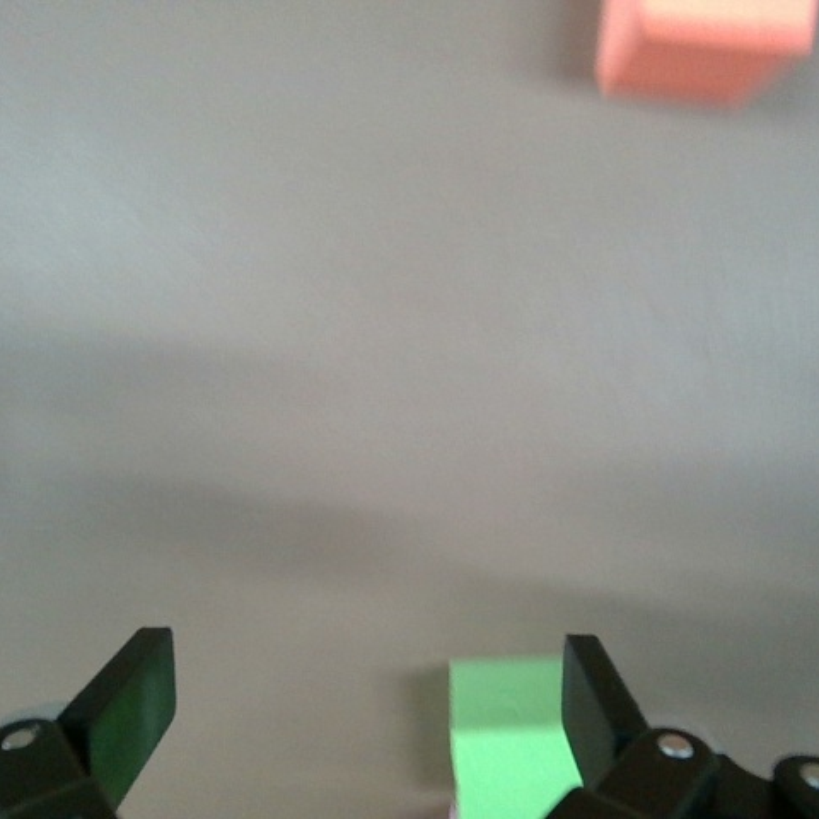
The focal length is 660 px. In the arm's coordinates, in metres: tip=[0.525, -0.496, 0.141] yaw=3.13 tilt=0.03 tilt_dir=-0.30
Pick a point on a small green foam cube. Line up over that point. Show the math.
Small green foam cube: pixel (505, 737)
Spot straight below the gripper: (399, 525)
Offset right in the picture ≈ 0.046 m
Offset up in the picture ≈ -0.095 m
Picture right, in the arm's axes = (cos(yaw), sin(yaw)) = (cos(3.13), sin(3.13)) = (-1.000, 0.012)
Picture up, in the arm's axes = (-sin(yaw), cos(yaw)) = (-0.012, -1.000)
Move = offset right × picture right + offset up × picture up = 0.046 × (-1.000, 0.012) + (-0.095) × (-0.012, -1.000) = (-0.045, 0.096) m
Target = tip + move = (0.525, -0.496) + (-0.045, 0.096) = (0.480, -0.400) m
Distance to move = √((-0.045)² + 0.096²) = 0.106 m
Lined up before the move (within 0.02 m)? 0.106 ≥ 0.02, so no
